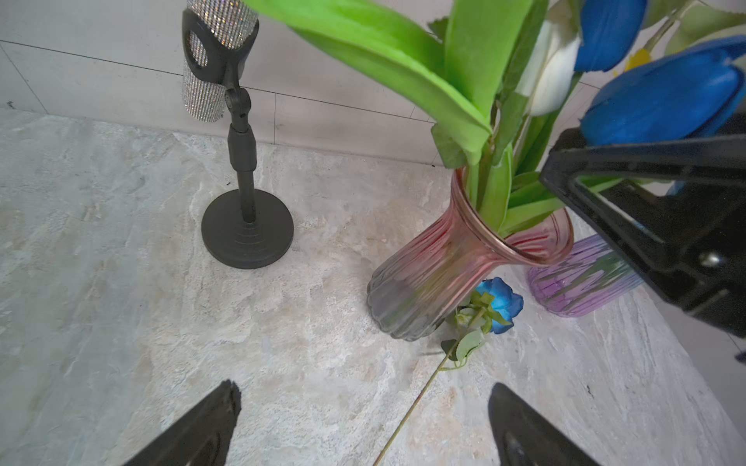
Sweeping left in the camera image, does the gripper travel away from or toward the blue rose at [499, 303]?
away from
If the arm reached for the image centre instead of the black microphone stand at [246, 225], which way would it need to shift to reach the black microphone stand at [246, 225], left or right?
left
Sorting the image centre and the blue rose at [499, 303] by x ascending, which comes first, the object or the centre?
the centre
